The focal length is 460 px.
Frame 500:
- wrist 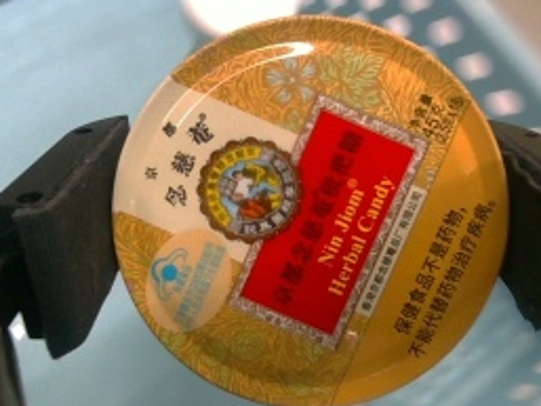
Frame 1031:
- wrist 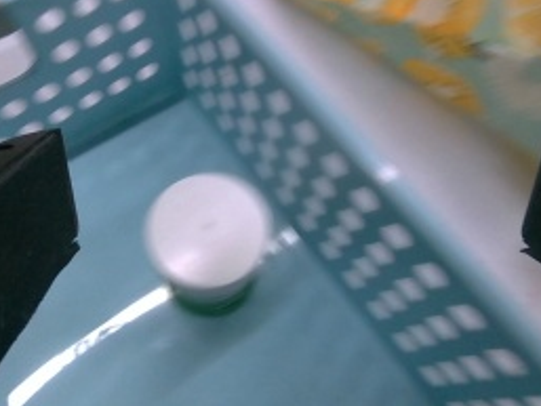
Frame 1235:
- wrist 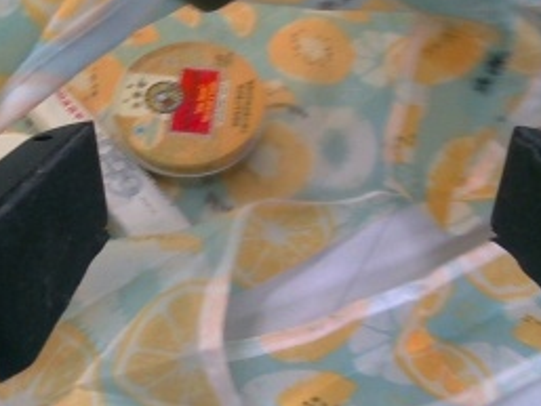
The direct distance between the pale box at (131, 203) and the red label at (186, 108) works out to 50mm.
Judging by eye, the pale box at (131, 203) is 208mm from the camera.
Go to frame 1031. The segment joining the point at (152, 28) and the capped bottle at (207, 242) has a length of 105mm.
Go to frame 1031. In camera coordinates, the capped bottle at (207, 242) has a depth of 150mm.
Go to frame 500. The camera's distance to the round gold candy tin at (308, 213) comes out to 71mm.
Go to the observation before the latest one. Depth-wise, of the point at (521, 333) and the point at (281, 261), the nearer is the point at (521, 333).
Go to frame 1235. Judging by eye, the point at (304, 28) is 262mm from the camera.
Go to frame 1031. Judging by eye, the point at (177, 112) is 231mm from the camera.
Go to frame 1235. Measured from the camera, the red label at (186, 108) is 210mm away.
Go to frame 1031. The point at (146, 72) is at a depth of 213mm.
